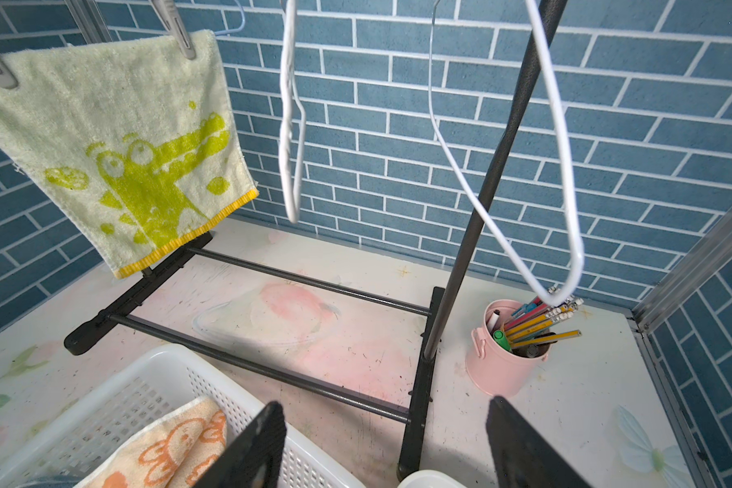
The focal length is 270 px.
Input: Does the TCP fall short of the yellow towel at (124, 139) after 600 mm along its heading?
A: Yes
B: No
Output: B
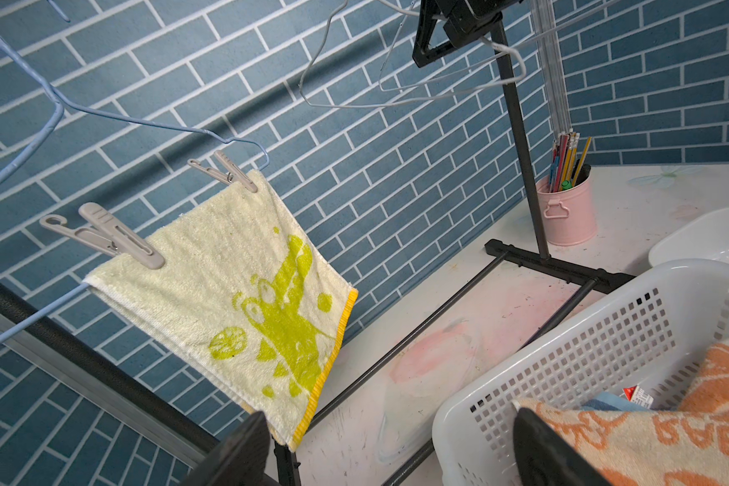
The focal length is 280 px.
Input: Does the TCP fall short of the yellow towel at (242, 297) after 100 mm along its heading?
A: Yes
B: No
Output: A
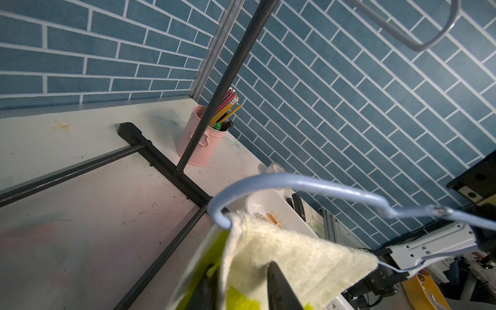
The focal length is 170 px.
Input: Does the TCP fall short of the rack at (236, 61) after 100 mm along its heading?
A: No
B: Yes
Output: B
